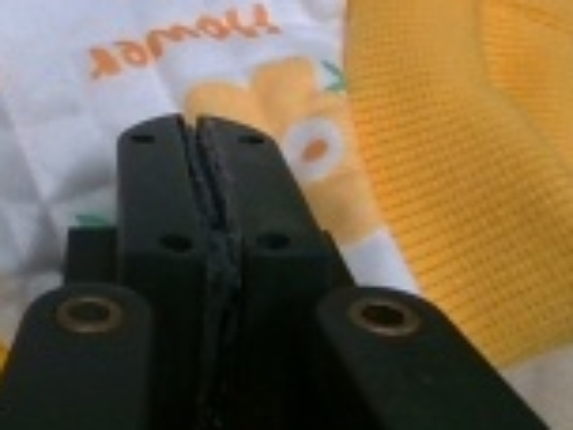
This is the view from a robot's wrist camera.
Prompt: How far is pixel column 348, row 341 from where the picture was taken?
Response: 70 mm

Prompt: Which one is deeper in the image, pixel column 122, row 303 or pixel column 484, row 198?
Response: pixel column 484, row 198

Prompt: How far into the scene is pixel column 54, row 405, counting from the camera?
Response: 60 mm

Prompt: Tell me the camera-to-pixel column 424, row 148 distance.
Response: 109 mm

